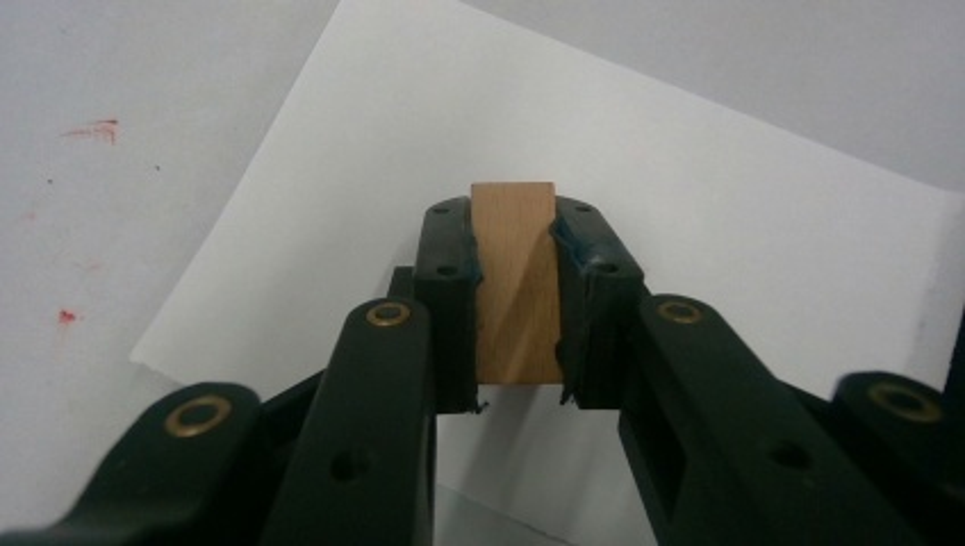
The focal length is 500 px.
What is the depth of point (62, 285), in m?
0.108
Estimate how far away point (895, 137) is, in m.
0.114
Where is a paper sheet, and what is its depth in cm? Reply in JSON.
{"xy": [444, 101], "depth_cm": 11.5}
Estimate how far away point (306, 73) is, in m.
0.116
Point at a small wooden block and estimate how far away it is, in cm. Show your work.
Position in the image: (513, 208)
Opposite edges: (513, 182), (519, 382)
Size in the image = √((519 - 513)² + (382 - 182)²) = 200 px
Actual size ≈ 3.9 cm
Distance = focal length · actual size / size in the image = 500 · 3.9 / 200 = 9.8 cm
